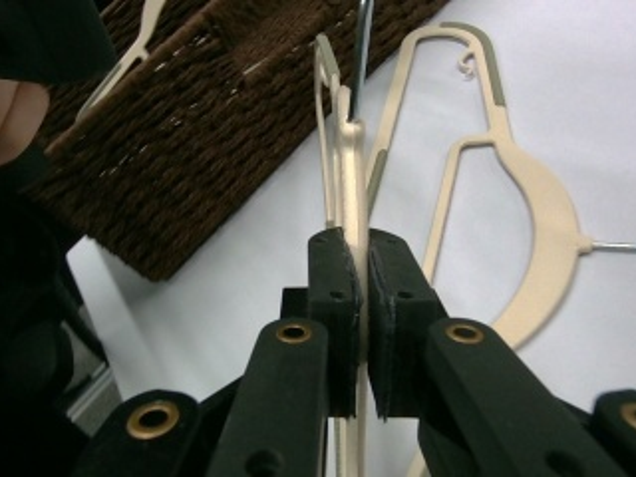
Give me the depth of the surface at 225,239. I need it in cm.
~32.8 cm

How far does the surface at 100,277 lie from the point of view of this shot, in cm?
~38.5 cm

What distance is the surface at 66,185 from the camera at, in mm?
~261 mm

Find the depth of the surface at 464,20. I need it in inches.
~13.4 in

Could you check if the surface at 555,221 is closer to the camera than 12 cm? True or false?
False

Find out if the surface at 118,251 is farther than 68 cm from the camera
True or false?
False

